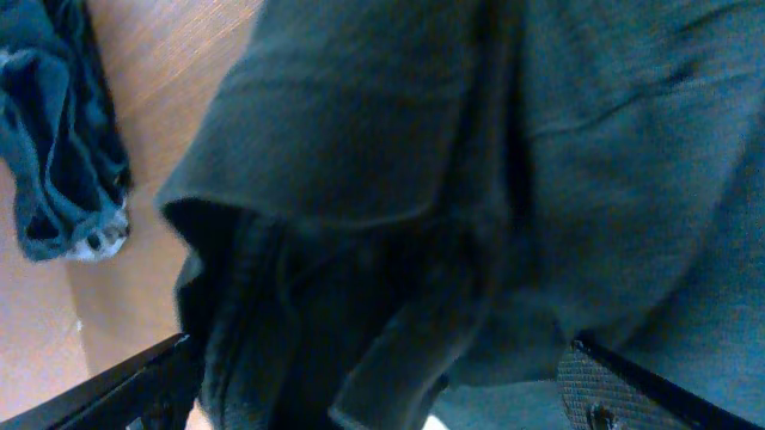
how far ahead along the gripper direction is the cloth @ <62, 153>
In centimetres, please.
About 30cm
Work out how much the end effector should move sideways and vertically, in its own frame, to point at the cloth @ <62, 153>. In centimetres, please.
32cm to the left, then 3cm down
